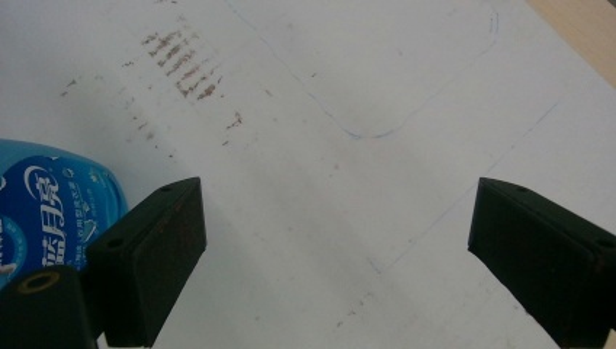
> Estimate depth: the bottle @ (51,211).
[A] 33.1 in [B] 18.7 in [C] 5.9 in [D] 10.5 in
C
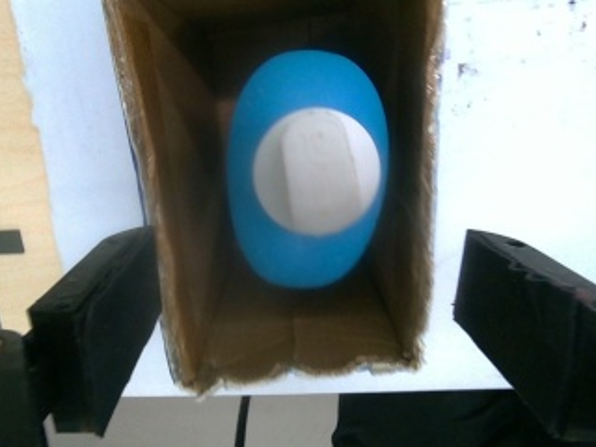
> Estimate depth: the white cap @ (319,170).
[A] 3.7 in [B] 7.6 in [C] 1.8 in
A
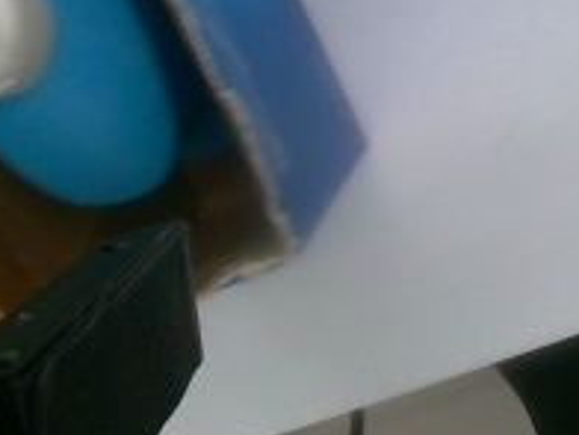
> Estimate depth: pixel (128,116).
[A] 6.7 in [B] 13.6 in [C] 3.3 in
A
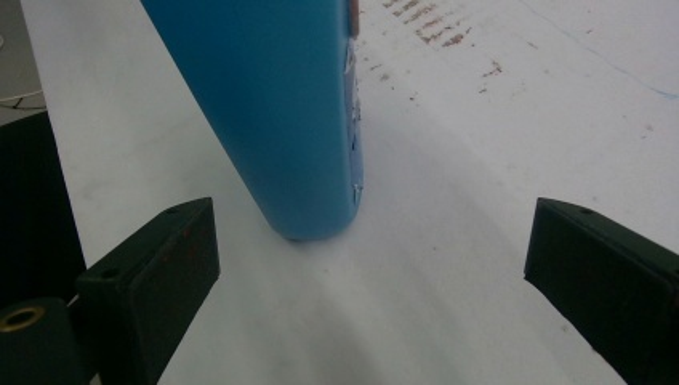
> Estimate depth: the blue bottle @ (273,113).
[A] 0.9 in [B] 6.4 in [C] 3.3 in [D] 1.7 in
C
